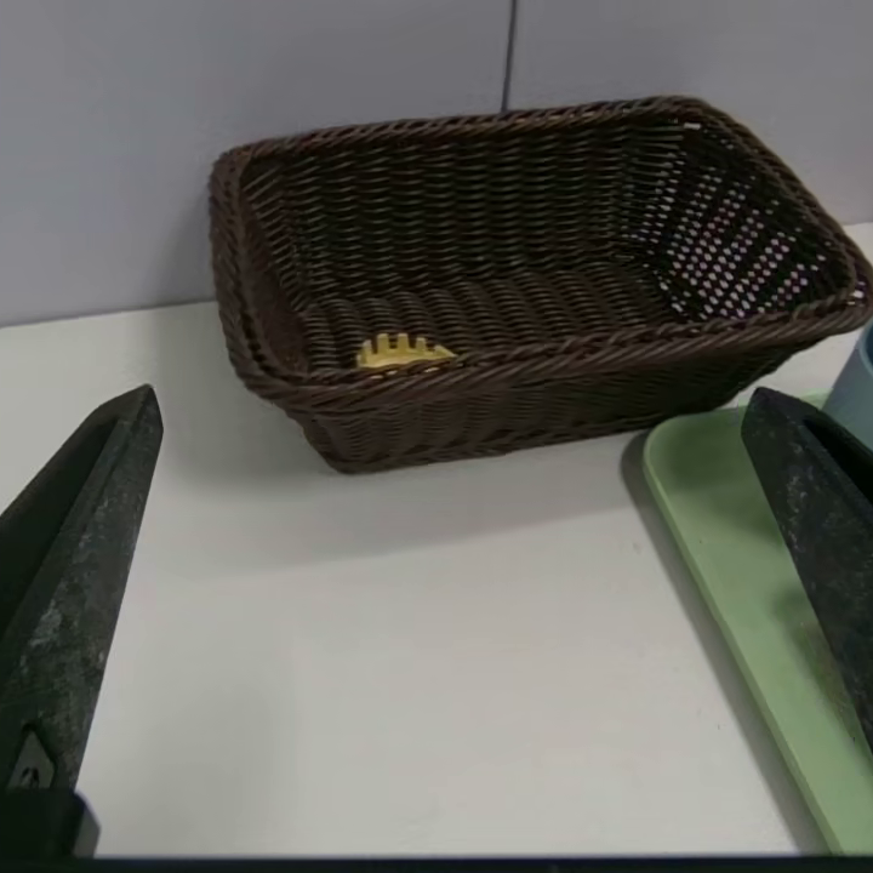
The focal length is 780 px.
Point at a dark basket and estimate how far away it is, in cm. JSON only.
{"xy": [597, 244], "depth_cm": 50.1}
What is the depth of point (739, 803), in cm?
29.7
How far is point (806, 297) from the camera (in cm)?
37.9
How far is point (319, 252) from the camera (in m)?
0.47
